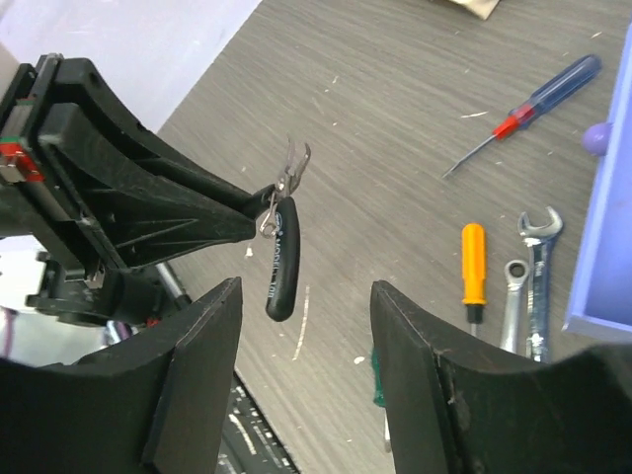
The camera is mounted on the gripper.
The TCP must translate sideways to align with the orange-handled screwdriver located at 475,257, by 14.5 centimetres to the right.
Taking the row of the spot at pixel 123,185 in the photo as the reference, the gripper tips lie below it.
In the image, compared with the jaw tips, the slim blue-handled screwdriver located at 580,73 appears higher.
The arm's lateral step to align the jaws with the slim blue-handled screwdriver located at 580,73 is 24.0 centimetres to the right.
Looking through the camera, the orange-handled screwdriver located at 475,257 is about 33.6 centimetres away.
